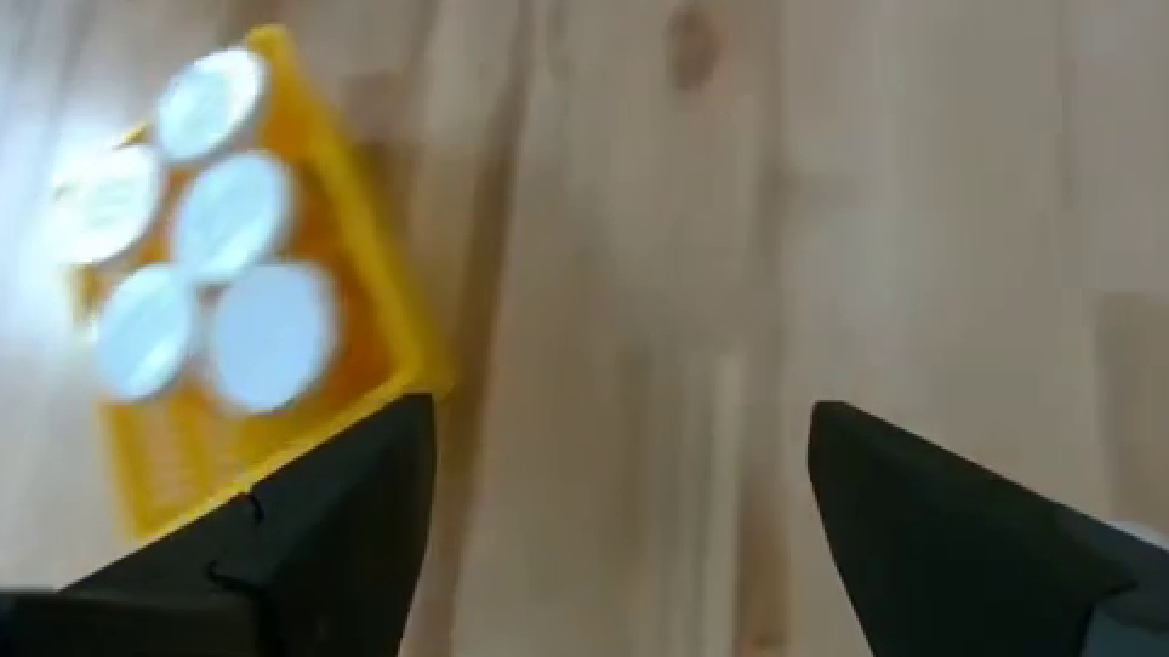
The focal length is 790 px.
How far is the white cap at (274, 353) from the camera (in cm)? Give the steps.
Physical size: about 4.3 cm
Endpoints: (274, 265), (274, 408)
Size in pixels = 408 - 265 = 143 px
Distance from the camera = focal length * physical size / size in pixels = 790 * 4.3 / 143 = 23.8 cm
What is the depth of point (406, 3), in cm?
34.1
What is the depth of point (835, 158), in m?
0.25
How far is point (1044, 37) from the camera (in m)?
0.24
